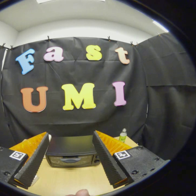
Please tell me the depth of the small bottle at (123,135) as seen from the camera. Give it in m. Maybe 0.654 m.
Which is closer to where the photo was taken from, the spot at pixel (20,83) or the toaster oven at (71,154)? Should be the toaster oven at (71,154).
Looking at this photo, is the spot at pixel (64,142) farther from the camera than the spot at pixel (37,116)? No.
Tell me the distance from the viewpoint to the spot at pixel (8,136). Give it in m. About 0.481 m from the camera.
What distance is the spot at pixel (9,82) from the camera at in m? Close to 0.578 m.
